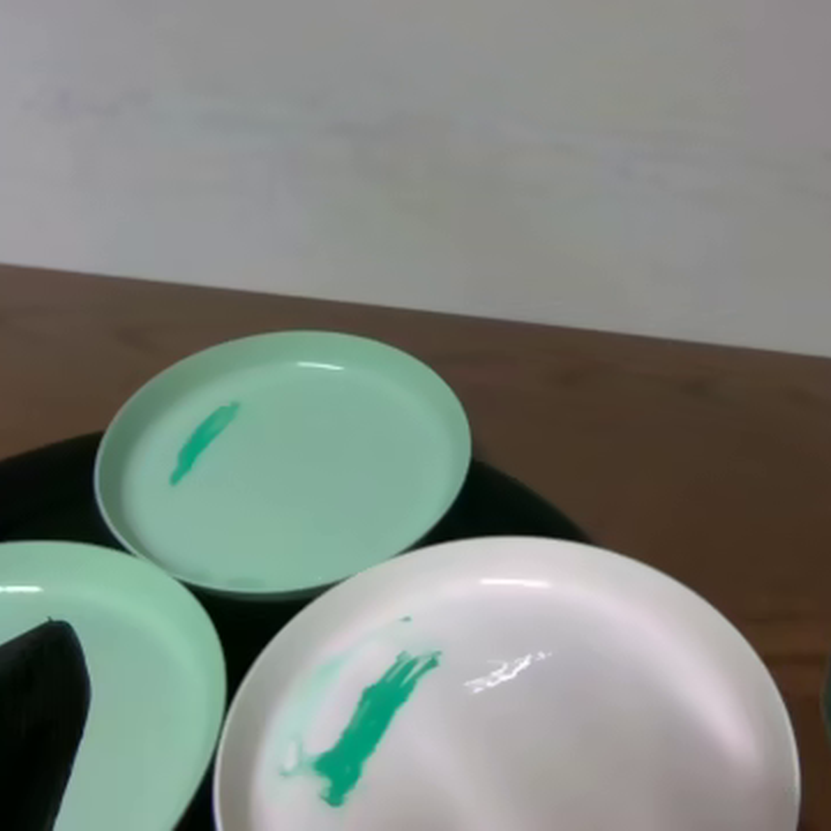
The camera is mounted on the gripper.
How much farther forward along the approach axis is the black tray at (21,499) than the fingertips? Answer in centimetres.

Approximately 24.4 cm.

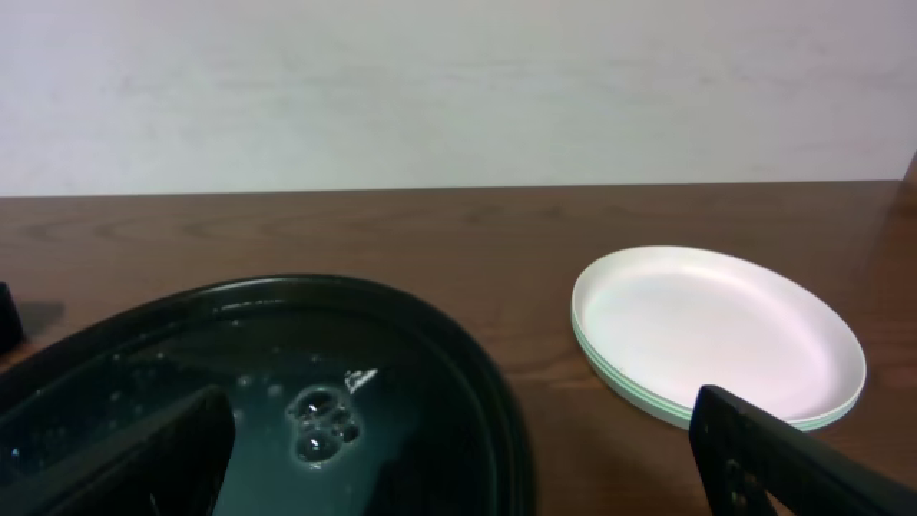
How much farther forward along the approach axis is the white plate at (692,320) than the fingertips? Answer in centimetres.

Approximately 24.0 cm.

